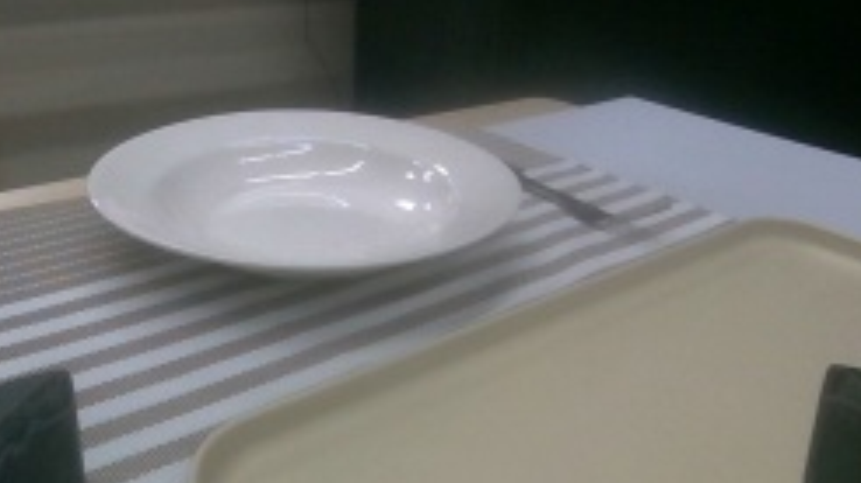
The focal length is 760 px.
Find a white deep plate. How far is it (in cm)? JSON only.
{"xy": [302, 187], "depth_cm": 43.7}
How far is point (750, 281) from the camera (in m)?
0.375
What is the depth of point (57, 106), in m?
1.452
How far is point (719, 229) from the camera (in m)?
0.436
